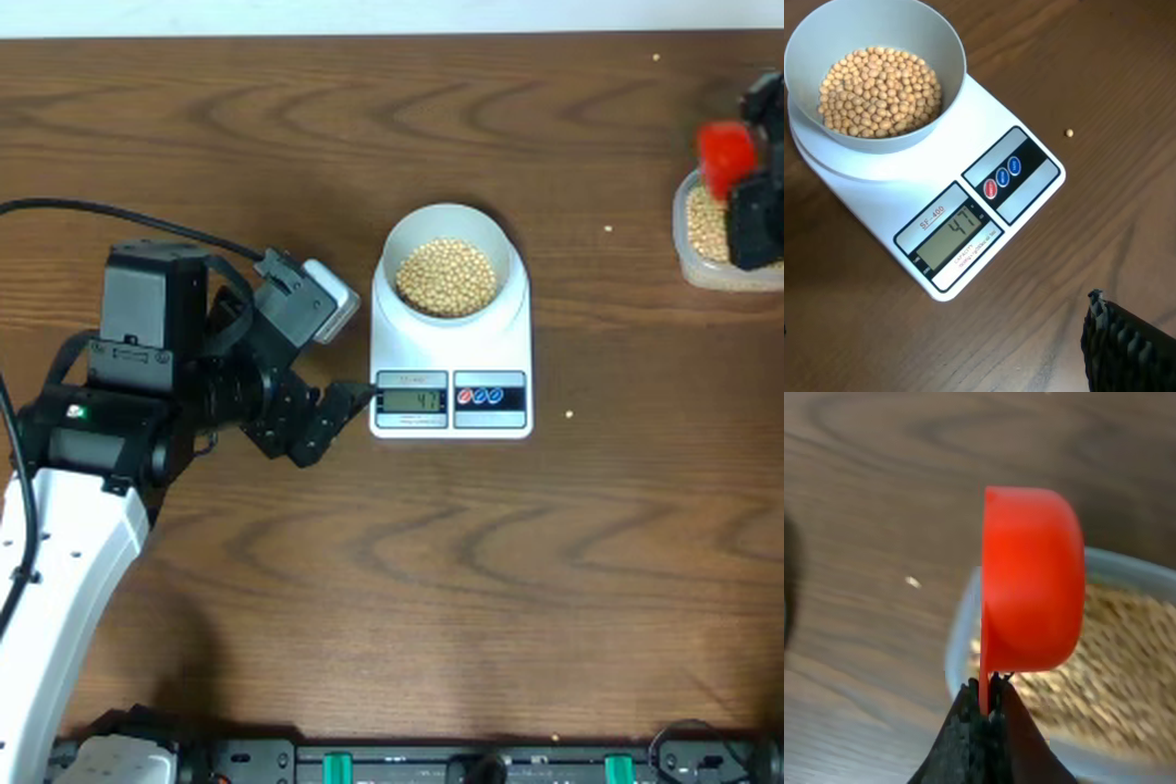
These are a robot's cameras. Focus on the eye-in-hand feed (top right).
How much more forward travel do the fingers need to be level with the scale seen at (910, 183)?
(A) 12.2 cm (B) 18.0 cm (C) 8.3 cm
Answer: B
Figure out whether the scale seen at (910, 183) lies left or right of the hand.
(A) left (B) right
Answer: A
